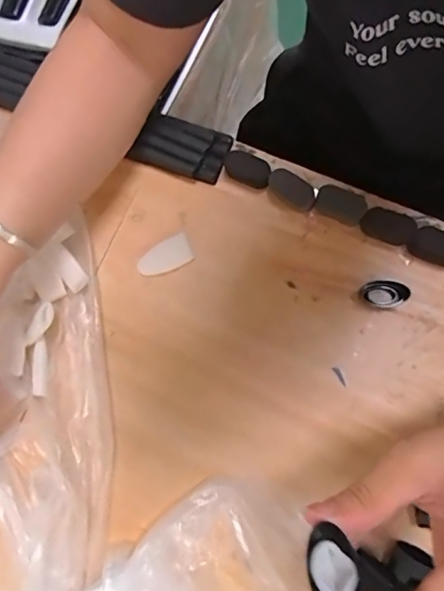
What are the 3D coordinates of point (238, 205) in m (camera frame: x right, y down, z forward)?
(0.013, -0.071, 0.361)

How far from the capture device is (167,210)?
0.37 m

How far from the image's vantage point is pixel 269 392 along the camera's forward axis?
33.4cm

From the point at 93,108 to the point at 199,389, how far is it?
20.6cm

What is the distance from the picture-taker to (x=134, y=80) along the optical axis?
31.3 cm

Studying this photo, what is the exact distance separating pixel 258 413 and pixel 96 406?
0.12m

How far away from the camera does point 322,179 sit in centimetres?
35.4

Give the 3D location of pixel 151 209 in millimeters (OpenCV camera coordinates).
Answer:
(-57, -70, 368)

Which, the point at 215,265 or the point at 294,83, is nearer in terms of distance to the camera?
the point at 215,265

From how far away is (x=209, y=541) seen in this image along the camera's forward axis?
1.014 feet

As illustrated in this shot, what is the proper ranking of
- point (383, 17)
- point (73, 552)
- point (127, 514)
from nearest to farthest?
point (383, 17)
point (73, 552)
point (127, 514)

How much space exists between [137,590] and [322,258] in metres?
0.26

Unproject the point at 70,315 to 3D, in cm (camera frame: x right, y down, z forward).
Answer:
(-11.8, 1.6, 35.7)

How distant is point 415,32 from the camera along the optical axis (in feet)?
0.87

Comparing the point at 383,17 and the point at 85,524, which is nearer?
the point at 383,17

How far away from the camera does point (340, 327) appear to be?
1.112 feet

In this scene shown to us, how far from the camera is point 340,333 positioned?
0.34 meters

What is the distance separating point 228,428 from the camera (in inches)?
13.05

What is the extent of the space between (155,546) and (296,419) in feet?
0.41

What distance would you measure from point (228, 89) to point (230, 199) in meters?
0.62

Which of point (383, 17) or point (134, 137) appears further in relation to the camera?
point (134, 137)

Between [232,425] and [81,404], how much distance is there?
11.3 cm

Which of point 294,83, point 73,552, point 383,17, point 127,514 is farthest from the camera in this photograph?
point 294,83
